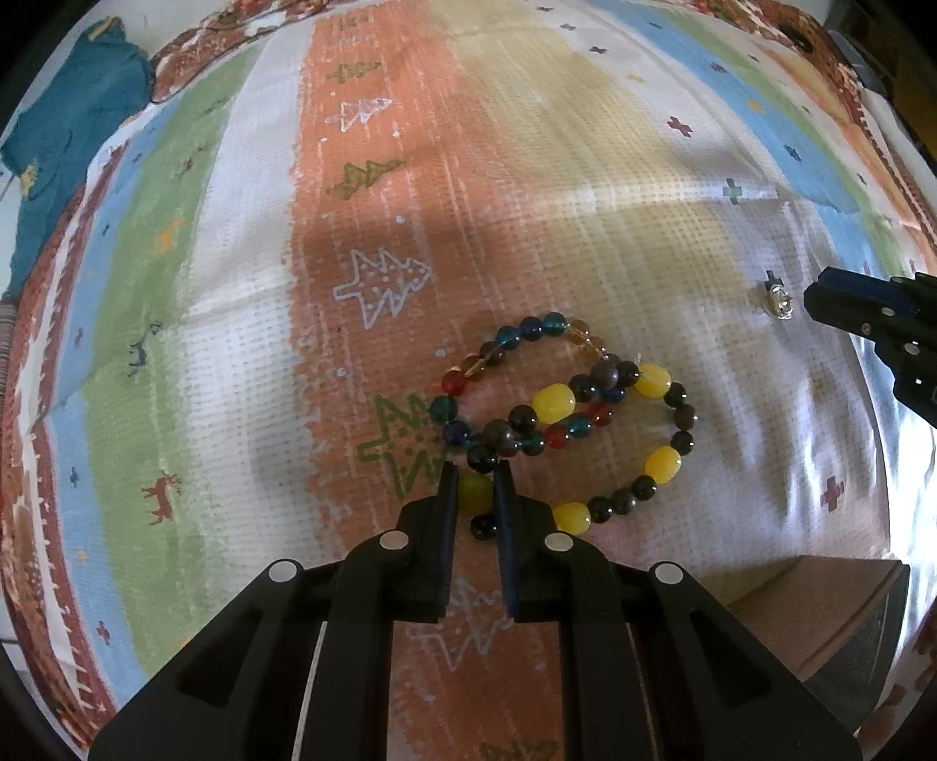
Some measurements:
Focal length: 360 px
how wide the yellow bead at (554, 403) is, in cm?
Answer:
~1.5 centimeters
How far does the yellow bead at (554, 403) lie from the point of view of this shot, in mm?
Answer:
~122 millimeters
